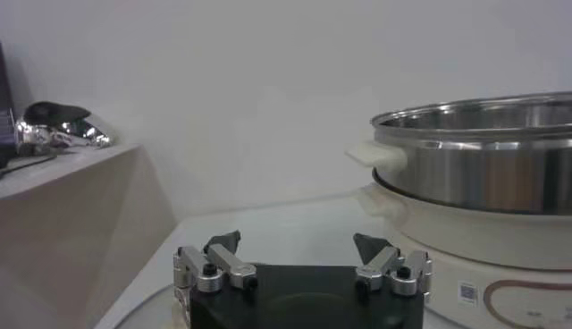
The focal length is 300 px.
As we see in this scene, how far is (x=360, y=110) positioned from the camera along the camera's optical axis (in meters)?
0.69

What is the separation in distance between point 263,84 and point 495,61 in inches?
20.70

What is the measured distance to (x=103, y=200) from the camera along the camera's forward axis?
0.77m

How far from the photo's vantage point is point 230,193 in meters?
0.75

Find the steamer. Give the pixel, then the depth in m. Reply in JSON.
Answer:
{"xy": [483, 180], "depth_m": 0.261}

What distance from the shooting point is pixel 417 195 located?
0.31 metres

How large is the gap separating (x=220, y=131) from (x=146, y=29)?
11.11 inches

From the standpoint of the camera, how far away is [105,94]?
701mm

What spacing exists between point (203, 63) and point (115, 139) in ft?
0.91

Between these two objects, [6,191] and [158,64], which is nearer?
[6,191]

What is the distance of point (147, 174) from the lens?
2.446 ft

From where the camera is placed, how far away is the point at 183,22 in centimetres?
65.7

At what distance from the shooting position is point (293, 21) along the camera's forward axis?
649 mm

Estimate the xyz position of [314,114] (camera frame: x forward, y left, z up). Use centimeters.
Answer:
(69.6, -6.3, 12.0)

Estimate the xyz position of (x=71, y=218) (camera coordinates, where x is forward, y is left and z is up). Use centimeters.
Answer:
(78.3, 58.0, -14.2)

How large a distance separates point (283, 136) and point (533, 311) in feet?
1.77

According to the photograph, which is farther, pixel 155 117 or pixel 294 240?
pixel 155 117

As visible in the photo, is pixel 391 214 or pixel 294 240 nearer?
pixel 391 214
